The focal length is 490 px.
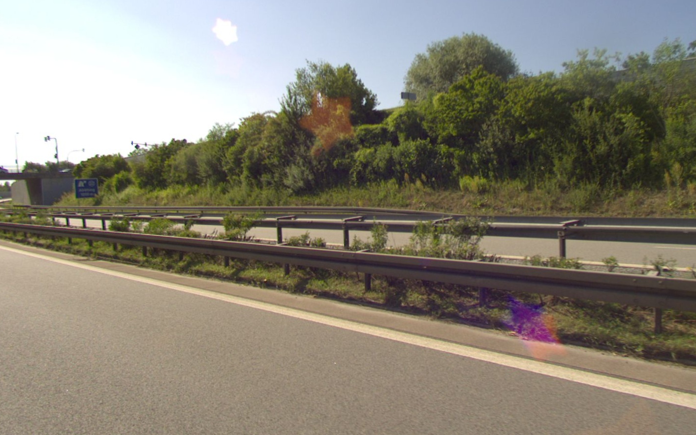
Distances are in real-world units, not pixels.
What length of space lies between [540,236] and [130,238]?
33.3 ft

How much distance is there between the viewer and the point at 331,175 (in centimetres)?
3340

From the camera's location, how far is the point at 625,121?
2127 centimetres

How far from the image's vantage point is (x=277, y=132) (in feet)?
125

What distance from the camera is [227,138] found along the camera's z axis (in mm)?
45579

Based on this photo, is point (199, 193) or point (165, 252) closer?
point (165, 252)

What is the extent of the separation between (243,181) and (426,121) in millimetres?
17154

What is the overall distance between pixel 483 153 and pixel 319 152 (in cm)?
1308

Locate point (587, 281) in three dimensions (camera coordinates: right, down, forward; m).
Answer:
(2.46, 0.63, 4.97)

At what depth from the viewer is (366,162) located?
103 ft

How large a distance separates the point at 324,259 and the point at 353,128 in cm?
2754

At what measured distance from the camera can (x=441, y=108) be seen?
27.5 meters

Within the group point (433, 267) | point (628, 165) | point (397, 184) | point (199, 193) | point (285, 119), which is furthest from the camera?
point (199, 193)

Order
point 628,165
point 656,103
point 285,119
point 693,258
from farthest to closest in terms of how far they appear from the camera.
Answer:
point 285,119
point 656,103
point 628,165
point 693,258

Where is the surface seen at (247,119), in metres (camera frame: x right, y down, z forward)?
(-9.08, -8.68, 44.69)

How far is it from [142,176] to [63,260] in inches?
1786

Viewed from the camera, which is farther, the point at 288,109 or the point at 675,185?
the point at 288,109

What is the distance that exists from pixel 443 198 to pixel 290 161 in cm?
1423

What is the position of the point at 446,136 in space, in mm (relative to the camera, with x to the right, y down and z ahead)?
(5463, -4419, 26963)

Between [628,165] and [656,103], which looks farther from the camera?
[656,103]

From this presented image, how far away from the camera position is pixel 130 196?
57.7 meters

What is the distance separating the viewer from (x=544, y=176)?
23.4m

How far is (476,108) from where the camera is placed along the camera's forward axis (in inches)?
1107
